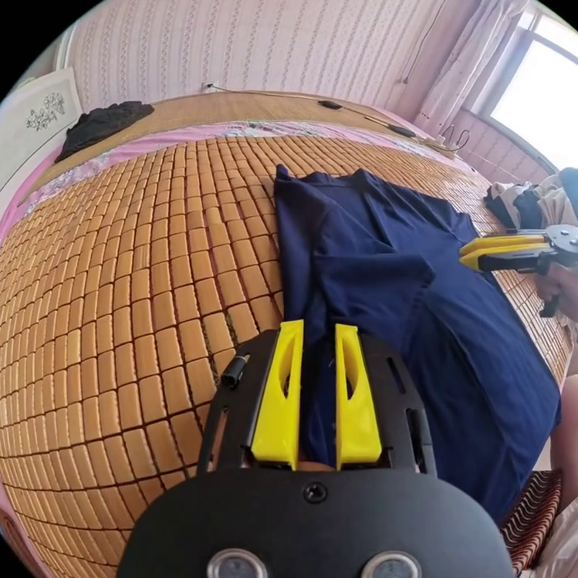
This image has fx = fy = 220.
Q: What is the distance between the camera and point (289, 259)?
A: 21.3 centimeters
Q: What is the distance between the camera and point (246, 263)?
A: 21.7 centimeters
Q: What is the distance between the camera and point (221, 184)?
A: 30.0 centimeters
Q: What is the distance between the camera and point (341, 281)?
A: 21.1 centimeters
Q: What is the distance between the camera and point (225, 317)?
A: 18.1 centimeters
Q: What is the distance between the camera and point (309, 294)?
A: 20.1 centimeters
